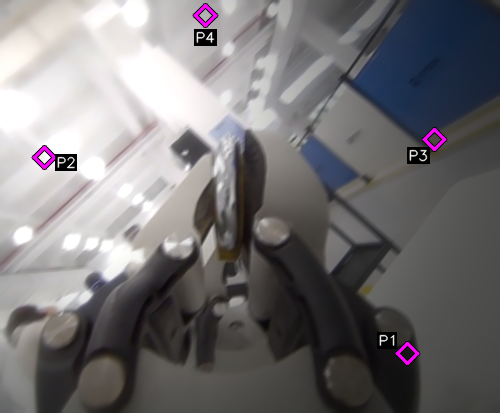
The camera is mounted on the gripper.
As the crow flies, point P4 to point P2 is 2733 mm.
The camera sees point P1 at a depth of 74 mm.
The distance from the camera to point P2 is 3796 mm.
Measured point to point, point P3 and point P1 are 3635 mm apart.
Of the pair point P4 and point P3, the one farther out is point P4.
